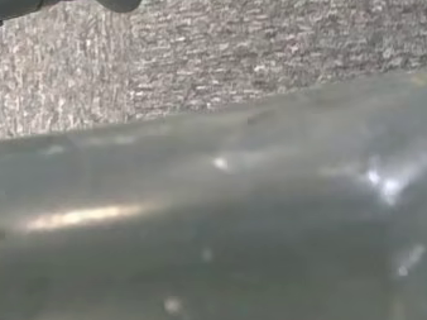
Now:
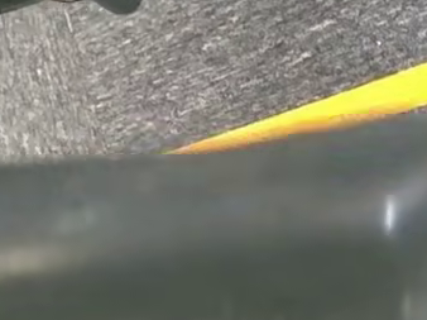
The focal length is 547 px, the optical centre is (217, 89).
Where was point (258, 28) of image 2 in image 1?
[315, 66]
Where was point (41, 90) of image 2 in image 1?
[85, 61]
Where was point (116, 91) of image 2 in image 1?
[158, 85]
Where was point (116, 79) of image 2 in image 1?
[161, 73]
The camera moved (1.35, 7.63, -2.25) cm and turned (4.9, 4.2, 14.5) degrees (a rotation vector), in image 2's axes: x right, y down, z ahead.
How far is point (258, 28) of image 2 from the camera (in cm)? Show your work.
Match in image 1: (315, 66)
Lens distortion: small
Without the rotation = (315, 66) rotated by (-4.9, -4.2, -14.5) degrees = (271, 94)
Disparity in y = 94 − 28 = 66 px
Pixels from centre = 94 − 89 = 5 px
Depth = (focal length × move down − pixels from centre × move ahead) / disparity = (547 × 7.63 − 5 × (-2.25)) / 66 = (4173.61 − (-11.25)) / 66 = 4184.86 / 66 = 63.4 cm
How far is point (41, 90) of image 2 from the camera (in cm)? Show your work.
Match in image 1: (85, 61)
Lens distortion: small
Without the rotation = (85, 61) rotated by (-4.9, -4.2, -14.5) degrees = (45, 147)
Disparity in y = 147 − 90 = 57 px
Pixels from centre = 147 − 89 = 58 px
Depth = (focal length × move down − pixels from centre × move ahead) / disparity = (547 × 7.63 − 58 × (-2.25)) / 57 = (4173.61 − (-130.5)) / 57 = 4304.11 / 57 = 75.5 cm
